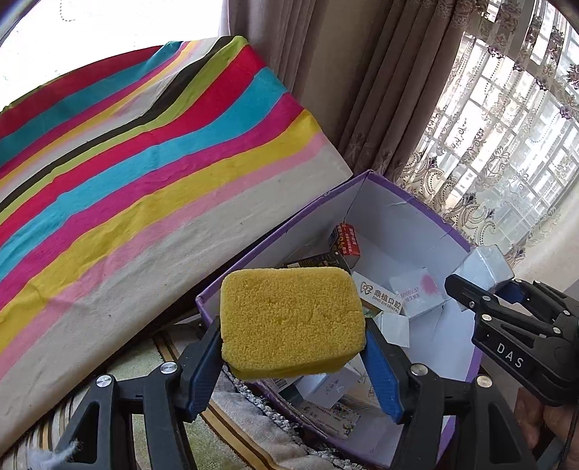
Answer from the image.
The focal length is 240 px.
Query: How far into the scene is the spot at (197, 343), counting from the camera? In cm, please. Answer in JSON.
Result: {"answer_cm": 8.5}
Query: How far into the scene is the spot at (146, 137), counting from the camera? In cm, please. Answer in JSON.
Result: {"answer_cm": 31.5}
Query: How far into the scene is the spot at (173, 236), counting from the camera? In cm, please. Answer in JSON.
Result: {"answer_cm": 20.1}
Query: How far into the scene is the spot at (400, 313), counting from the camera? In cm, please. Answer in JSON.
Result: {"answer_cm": 28.3}
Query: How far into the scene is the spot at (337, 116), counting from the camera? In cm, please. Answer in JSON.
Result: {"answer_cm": 90.9}
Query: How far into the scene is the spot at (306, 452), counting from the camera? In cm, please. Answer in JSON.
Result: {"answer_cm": 10.3}
